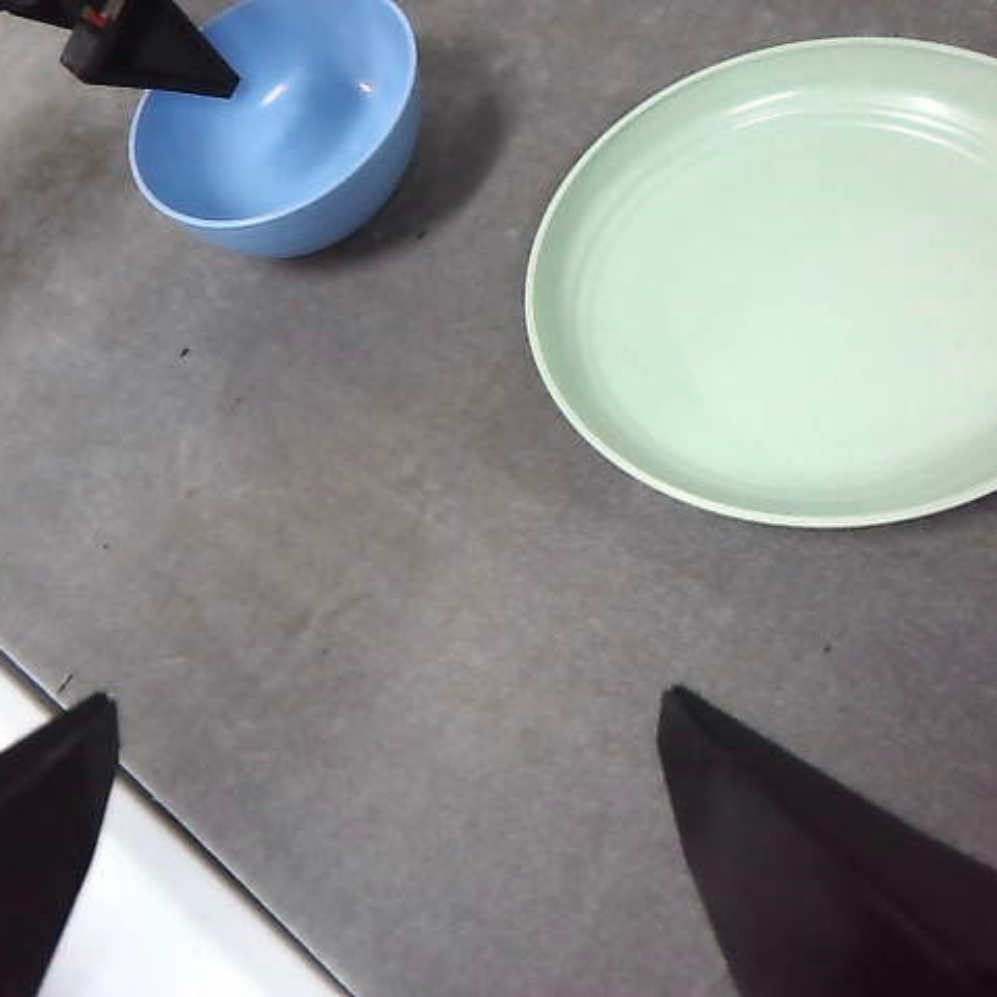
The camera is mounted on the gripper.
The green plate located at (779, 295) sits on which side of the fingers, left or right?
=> Measured against the claw, the green plate located at (779, 295) lies right.
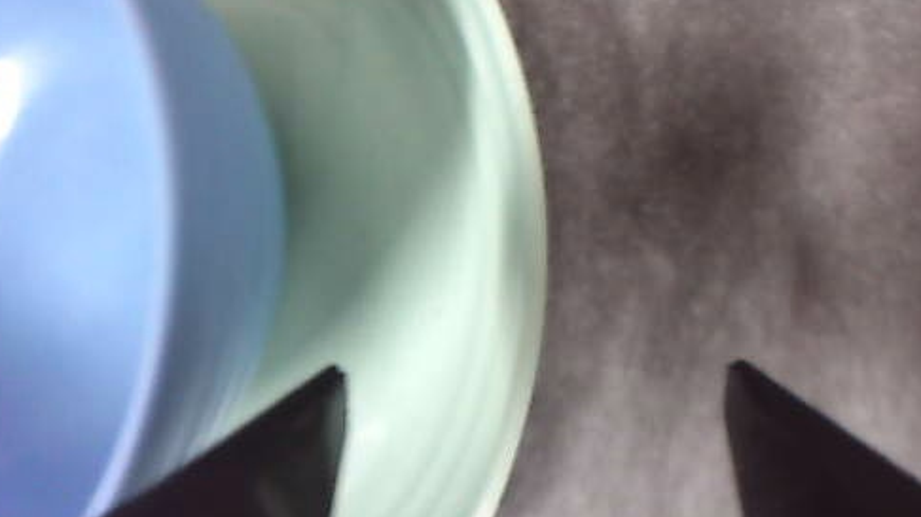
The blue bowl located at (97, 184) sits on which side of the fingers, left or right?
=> Measured against the claw, the blue bowl located at (97, 184) lies left.
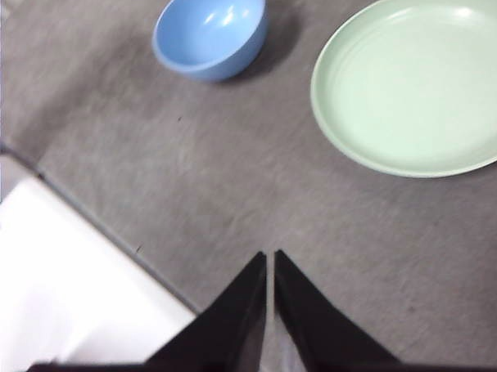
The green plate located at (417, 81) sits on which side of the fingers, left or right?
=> Measured against the claw, the green plate located at (417, 81) lies right.
